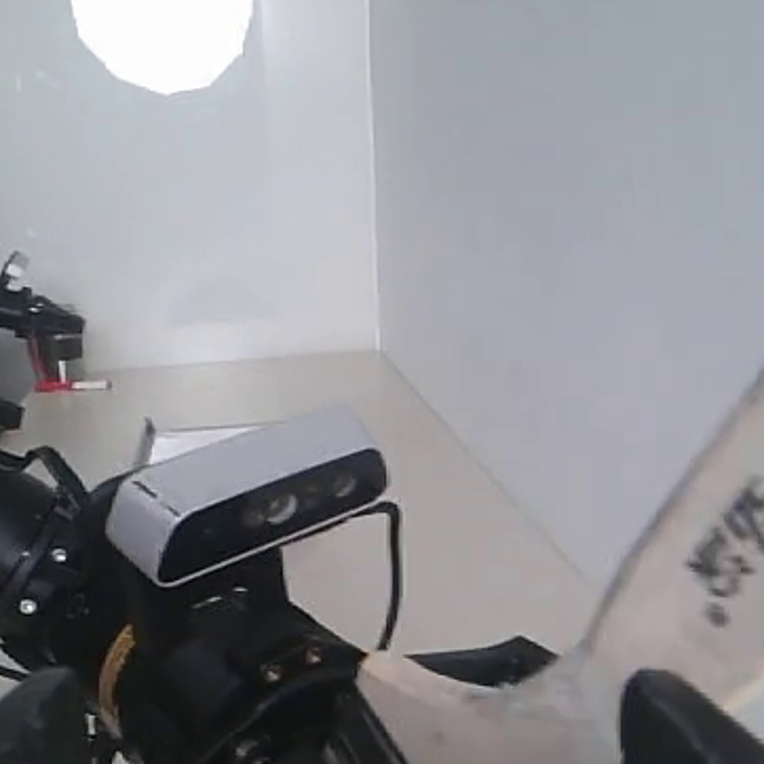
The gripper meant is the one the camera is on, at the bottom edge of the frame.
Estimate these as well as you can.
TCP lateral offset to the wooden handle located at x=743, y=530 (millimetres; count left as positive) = -49
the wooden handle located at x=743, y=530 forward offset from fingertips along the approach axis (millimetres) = 16
